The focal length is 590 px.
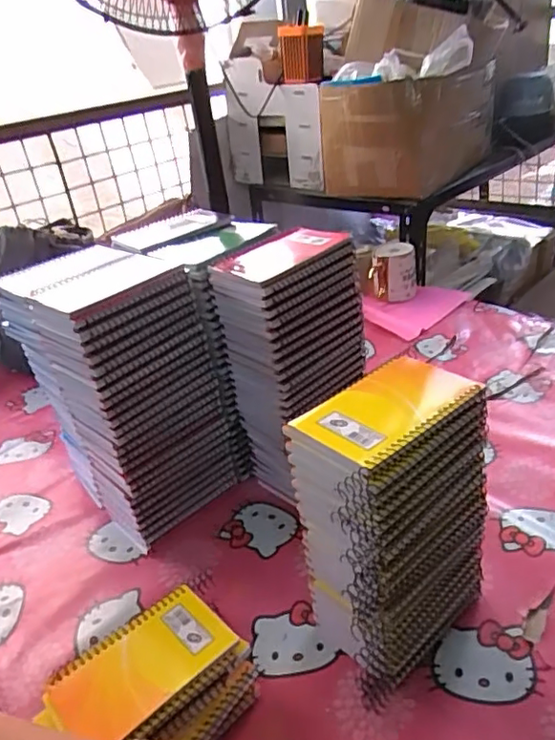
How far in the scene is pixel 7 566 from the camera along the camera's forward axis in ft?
2.146

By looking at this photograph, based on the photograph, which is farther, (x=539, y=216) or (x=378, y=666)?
(x=539, y=216)

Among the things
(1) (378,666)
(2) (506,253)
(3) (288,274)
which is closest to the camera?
(1) (378,666)

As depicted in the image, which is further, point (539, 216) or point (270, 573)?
point (539, 216)

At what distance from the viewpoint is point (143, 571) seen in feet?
2.056

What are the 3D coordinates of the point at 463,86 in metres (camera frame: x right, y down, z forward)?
(0.354, -0.539, 1.092)

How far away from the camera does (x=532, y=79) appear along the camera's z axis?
4.580 ft

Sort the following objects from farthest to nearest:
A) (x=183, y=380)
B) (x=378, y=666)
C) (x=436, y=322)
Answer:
(x=436, y=322) → (x=183, y=380) → (x=378, y=666)

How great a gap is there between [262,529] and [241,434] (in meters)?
0.116

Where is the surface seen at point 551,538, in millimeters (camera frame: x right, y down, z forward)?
(275, 169, 590)

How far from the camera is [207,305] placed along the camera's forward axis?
61.7 cm

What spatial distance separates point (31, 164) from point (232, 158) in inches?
18.95

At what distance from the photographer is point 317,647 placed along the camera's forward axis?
1.716 feet

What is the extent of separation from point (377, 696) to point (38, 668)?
304mm

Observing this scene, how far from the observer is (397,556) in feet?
1.368

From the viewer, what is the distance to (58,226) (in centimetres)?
102.0

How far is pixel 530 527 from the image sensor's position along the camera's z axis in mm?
604

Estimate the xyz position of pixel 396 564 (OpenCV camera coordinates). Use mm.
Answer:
(85, 139, 422)

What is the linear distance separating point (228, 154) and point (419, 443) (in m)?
1.174

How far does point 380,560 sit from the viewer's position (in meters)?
0.406

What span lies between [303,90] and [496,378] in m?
0.717

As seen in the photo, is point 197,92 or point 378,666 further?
point 197,92

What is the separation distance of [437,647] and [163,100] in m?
1.117
